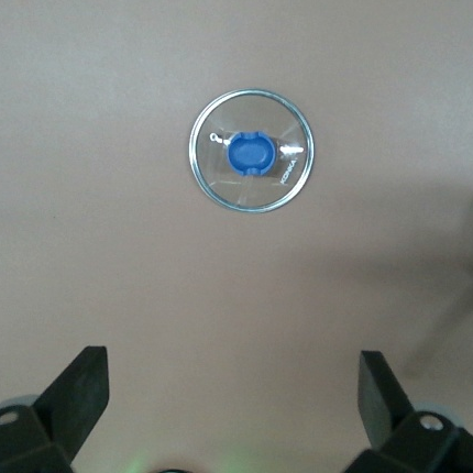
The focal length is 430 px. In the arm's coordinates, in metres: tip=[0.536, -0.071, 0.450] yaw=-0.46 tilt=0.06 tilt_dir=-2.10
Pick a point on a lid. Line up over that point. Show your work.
Lid: pixel (251, 145)
Where the gripper would land: (255, 211)
Error right in the image ≈ -0.002 m
Error up in the image ≈ 0.092 m
Image right, in the arm's axes = (cos(yaw), sin(yaw)) = (cos(-0.46), sin(-0.46)) = (0.896, -0.444)
Image up, in the arm's axes = (-sin(yaw), cos(yaw)) = (0.444, 0.896)
Move = error right × image right + error up × image up = -0.002 × (0.896, -0.444) + 0.092 × (0.444, 0.896) = (0.039, 0.083) m
Target = tip + move = (0.536, -0.071) + (0.039, 0.083) = (0.575, 0.012) m
Distance to move = √(0.039² + 0.083²) = 0.092 m
Lined up already (within 0.02 m)? 0.092 ≥ 0.02, so no
